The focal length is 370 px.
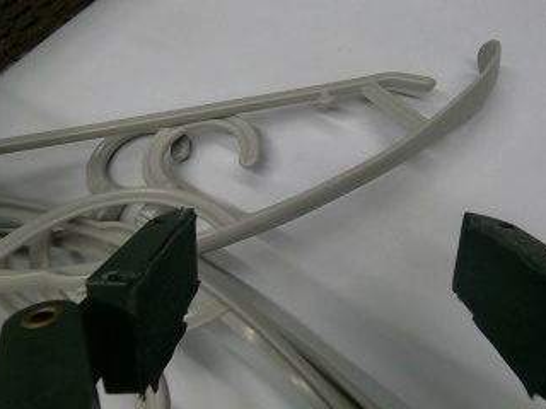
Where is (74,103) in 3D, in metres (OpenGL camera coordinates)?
(-0.145, 0.074, -0.276)

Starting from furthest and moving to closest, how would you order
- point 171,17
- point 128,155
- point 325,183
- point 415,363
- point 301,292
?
point 171,17 > point 128,155 > point 325,183 > point 301,292 > point 415,363

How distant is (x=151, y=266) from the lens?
71 mm

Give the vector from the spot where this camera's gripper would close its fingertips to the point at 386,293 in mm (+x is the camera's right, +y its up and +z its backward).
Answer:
(37, -33, -51)

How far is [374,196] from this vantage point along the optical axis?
0.188 metres

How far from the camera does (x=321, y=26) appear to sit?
0.265 metres

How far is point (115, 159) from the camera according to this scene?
238 mm

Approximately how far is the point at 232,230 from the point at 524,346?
0.134 meters

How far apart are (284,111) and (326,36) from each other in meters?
0.073

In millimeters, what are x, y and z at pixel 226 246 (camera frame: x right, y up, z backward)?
(-24, -21, -190)

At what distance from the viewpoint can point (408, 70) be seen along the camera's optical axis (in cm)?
22.7

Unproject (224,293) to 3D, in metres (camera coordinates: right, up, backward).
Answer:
(-0.022, -0.041, -0.170)

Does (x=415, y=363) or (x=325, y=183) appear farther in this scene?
(x=325, y=183)

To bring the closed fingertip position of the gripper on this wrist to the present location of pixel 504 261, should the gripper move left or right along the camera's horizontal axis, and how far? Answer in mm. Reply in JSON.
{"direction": "right", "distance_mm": 37}

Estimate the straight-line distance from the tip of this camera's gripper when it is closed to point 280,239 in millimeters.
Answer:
76

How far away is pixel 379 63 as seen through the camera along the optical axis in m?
0.235

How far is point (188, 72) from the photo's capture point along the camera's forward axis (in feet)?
0.878

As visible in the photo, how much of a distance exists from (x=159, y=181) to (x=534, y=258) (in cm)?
18.7

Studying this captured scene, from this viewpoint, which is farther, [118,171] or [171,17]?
[171,17]

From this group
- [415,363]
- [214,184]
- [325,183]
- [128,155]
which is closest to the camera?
[415,363]

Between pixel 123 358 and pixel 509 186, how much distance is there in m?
0.183

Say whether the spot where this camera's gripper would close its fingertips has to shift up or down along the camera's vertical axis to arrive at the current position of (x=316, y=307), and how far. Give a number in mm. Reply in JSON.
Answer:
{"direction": "down", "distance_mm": 40}

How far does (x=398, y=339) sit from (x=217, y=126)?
156 millimetres

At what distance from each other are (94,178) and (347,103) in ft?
0.521

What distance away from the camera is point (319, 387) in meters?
0.136

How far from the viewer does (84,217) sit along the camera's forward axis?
0.206 m
